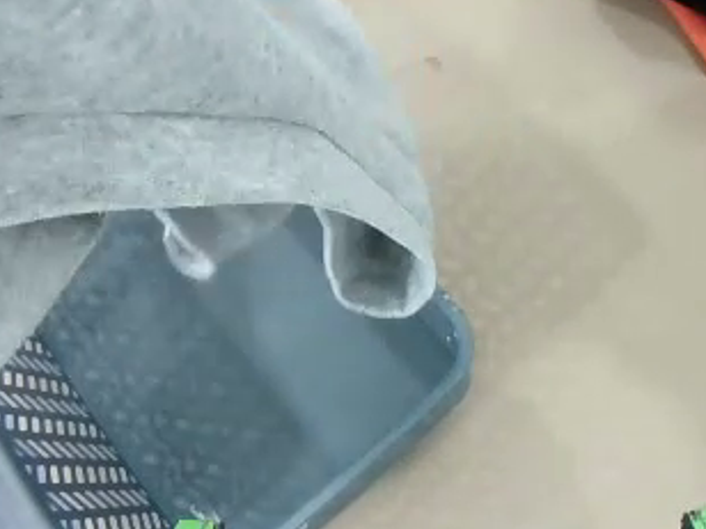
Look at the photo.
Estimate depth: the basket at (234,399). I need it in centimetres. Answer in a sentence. The z-distance from the camera to the basket at (234,399) is 49.9 centimetres.
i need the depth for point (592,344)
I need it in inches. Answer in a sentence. The estimated depth of point (592,344) from the camera is 18.2 inches.
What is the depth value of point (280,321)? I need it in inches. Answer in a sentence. Relative to the camera, point (280,321) sits at a depth of 19.9 inches.
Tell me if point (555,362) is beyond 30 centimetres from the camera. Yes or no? yes
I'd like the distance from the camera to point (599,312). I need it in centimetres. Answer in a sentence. In this image, the depth of point (599,312) is roughly 46.6 centimetres.
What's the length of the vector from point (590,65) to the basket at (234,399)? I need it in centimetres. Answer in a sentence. The direct distance between point (590,65) and the basket at (234,399) works out to 30.6 centimetres.
